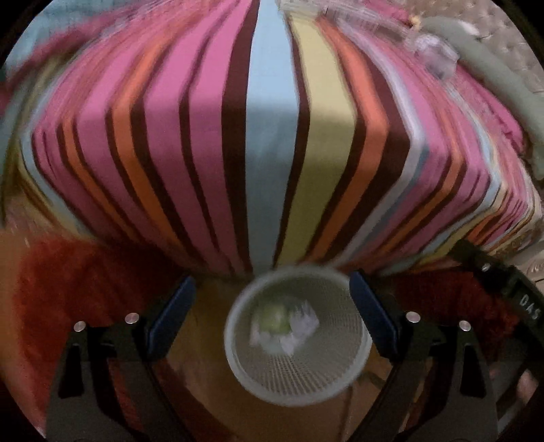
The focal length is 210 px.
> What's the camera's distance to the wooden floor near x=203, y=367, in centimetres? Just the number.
43.0
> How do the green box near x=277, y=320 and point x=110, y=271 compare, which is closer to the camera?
point x=110, y=271
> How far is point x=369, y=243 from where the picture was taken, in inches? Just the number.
9.2
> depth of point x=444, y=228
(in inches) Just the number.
8.0
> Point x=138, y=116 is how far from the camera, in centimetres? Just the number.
10.5
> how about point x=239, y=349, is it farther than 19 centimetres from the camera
yes
